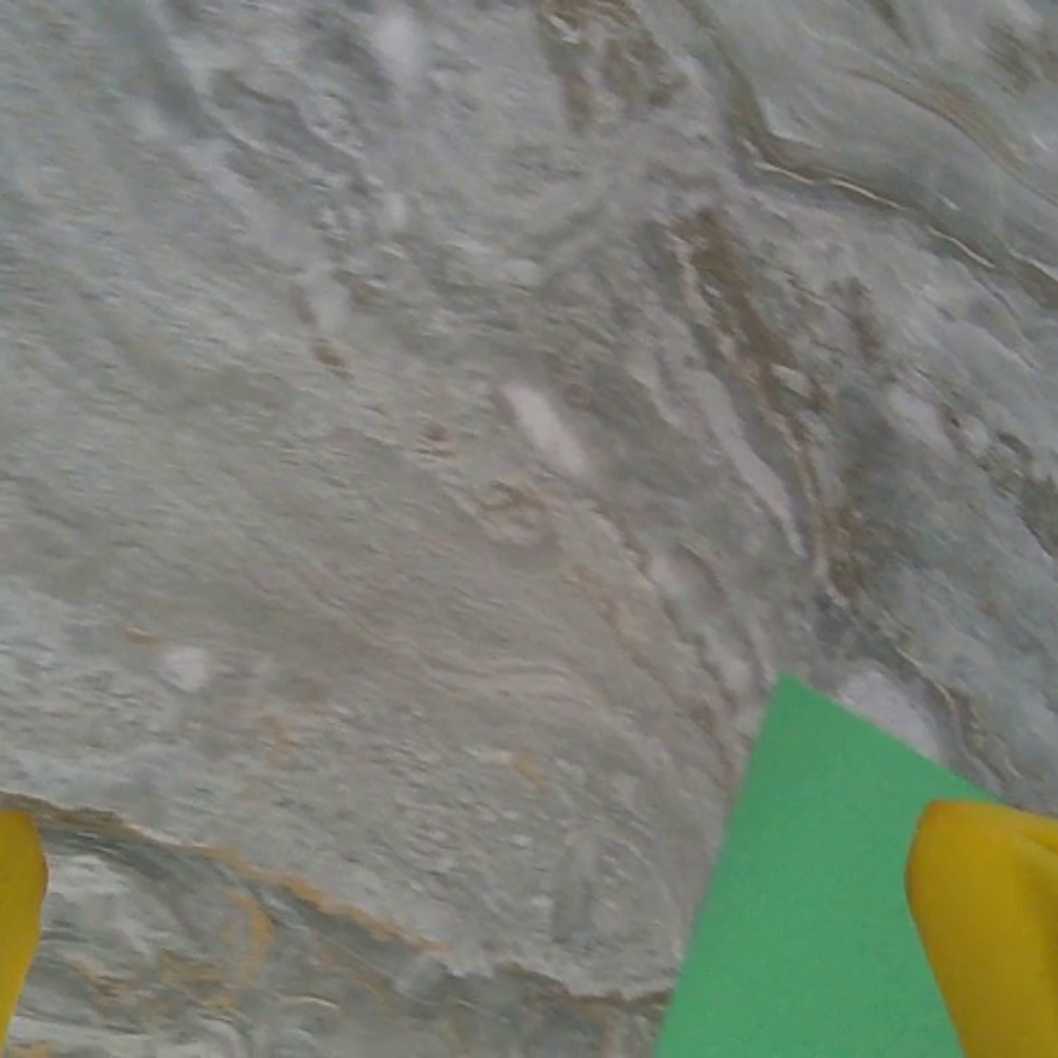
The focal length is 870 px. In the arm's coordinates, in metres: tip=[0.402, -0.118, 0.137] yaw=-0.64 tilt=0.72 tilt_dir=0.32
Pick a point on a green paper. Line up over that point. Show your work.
Green paper: pixel (807, 964)
Spot straight below the gripper: (238, 736)
Error right in the image ≈ 0.179 m
Error up in the image ≈ -0.080 m
Image right, in the arm's axes = (cos(yaw), sin(yaw)) = (cos(-0.64), sin(-0.64)) = (0.802, -0.597)
Image up, in the arm's axes = (-sin(yaw), cos(yaw)) = (0.597, 0.802)
Move = error right × image right + error up × image up = 0.179 × (0.802, -0.597) + (-0.080) × (0.597, 0.802) = (0.096, -0.171) m
Target = tip + move = (0.402, -0.118) + (0.096, -0.171) = (0.498, -0.289) m
Length of the move = √(0.096² + (-0.171)²) = 0.196 m
Lined up before the move (within 0.02 m)? 0.196 ≥ 0.02, so no
